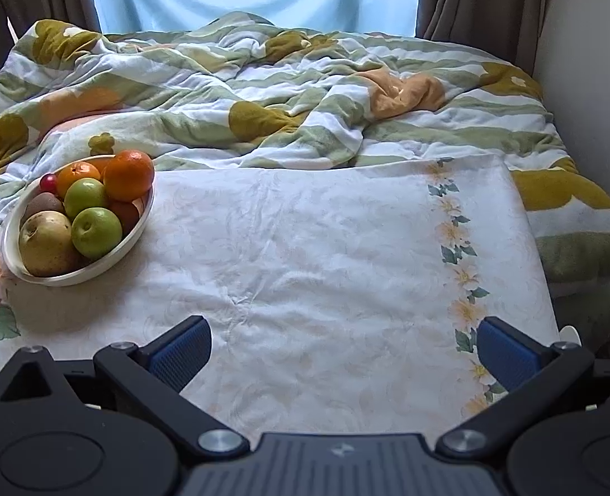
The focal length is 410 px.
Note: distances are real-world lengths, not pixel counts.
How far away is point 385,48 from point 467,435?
1260mm

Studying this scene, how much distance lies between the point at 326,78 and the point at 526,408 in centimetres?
102.3

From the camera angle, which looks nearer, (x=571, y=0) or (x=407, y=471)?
(x=407, y=471)

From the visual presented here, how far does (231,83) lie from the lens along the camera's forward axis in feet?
3.40

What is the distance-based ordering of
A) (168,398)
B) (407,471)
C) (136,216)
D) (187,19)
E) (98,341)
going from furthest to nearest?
(187,19)
(136,216)
(98,341)
(168,398)
(407,471)

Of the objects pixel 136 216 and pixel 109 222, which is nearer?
pixel 109 222

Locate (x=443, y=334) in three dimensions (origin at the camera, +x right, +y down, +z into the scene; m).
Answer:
(0.116, 0.074, 0.335)

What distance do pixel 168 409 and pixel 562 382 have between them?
0.08m

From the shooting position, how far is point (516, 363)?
101 millimetres

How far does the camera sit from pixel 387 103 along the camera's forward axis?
884mm

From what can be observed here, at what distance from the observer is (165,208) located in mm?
448

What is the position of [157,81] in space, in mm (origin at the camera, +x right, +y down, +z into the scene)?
(-380, -413, 951)

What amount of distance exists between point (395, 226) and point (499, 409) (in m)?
0.36

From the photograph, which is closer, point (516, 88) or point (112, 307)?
point (112, 307)

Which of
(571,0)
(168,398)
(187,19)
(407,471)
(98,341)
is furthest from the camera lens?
(187,19)

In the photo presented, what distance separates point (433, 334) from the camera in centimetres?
33.6

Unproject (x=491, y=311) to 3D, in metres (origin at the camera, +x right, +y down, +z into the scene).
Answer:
(0.164, 0.059, 0.342)

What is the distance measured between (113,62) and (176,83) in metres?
0.18

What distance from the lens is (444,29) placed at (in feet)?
4.10

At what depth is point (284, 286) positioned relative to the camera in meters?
0.38

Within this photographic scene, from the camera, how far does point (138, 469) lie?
0.165 feet

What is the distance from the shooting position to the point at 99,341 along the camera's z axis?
339 mm

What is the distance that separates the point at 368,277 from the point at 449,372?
115 mm
